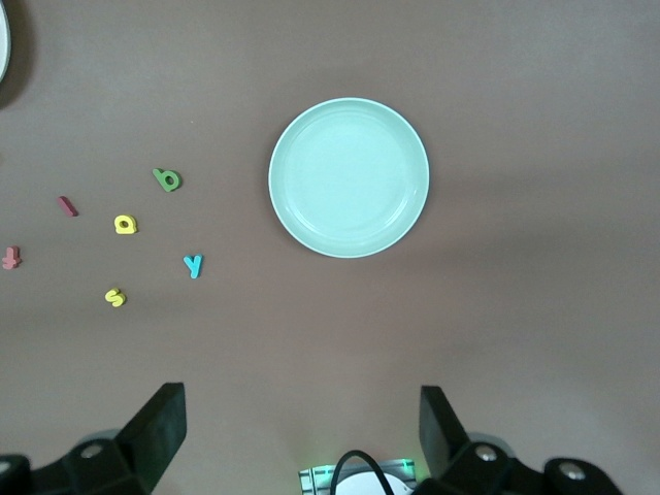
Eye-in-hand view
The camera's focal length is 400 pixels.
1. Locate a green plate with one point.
<349, 176>
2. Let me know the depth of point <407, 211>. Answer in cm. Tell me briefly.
Point <407, 211> sits 52.0 centimetres from the camera.
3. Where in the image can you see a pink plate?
I can't spot any pink plate.
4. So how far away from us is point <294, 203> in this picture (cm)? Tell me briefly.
The image puts point <294, 203> at a depth of 51.8 centimetres.
